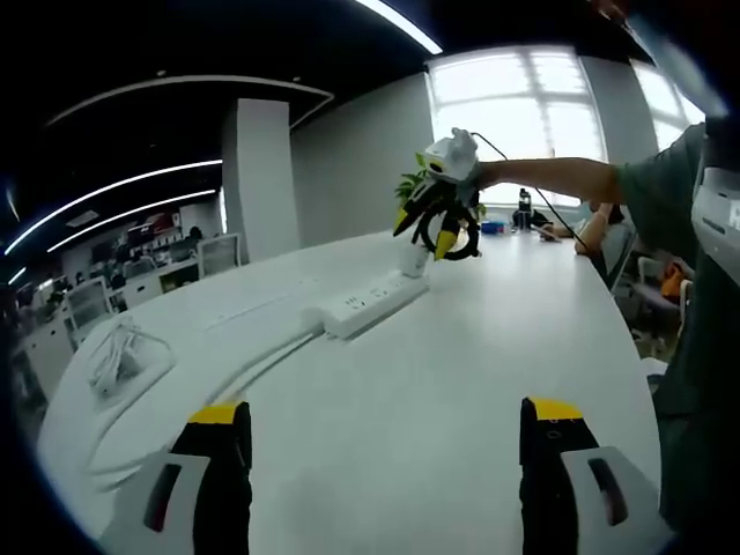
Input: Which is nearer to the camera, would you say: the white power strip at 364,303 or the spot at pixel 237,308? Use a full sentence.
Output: Of the white power strip at 364,303 and the spot at pixel 237,308, the camera is closer to the white power strip at 364,303.
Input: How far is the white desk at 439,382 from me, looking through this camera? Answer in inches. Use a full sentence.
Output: The z-distance from the camera to the white desk at 439,382 is 8 inches.
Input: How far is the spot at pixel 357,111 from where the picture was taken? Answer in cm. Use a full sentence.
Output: The distance between the lens and the spot at pixel 357,111 is 246 centimeters.
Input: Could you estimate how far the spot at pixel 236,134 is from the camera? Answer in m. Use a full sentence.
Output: Looking through the camera, the spot at pixel 236,134 is about 2.10 meters away.
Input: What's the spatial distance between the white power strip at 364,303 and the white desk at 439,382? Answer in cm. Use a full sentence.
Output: Taking depth into account, the white power strip at 364,303 and the white desk at 439,382 are 15 centimeters apart.
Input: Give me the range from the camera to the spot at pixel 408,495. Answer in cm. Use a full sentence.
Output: From the lens, the spot at pixel 408,495 is about 10 centimeters away.
